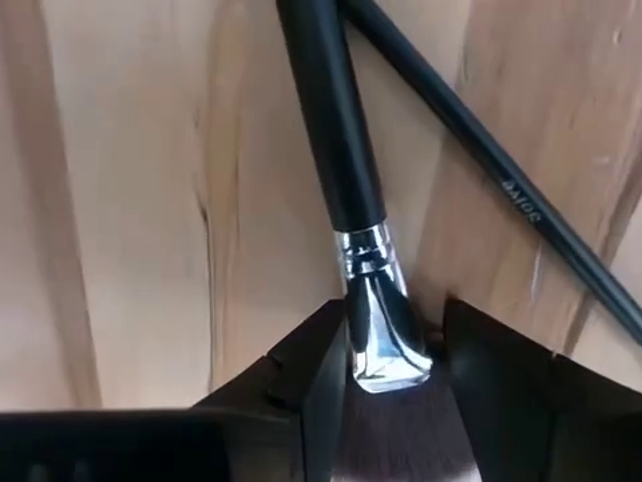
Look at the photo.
- Tell me the gap between the fingertips and the brush @ column 352, row 201.
- 35 millimeters
